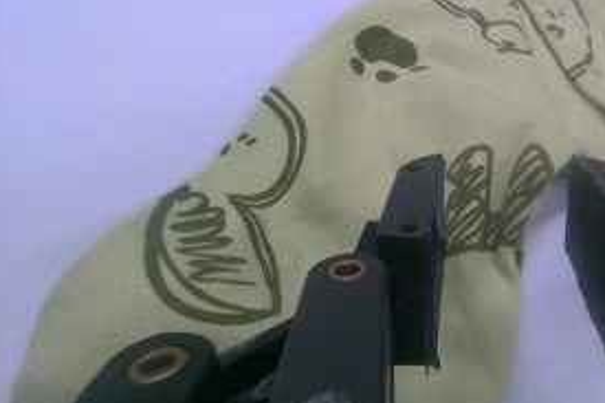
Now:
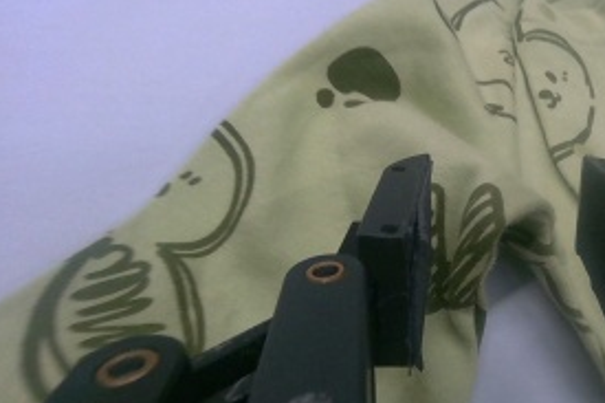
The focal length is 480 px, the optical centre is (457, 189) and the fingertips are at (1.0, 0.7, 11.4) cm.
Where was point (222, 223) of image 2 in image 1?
[280, 178]
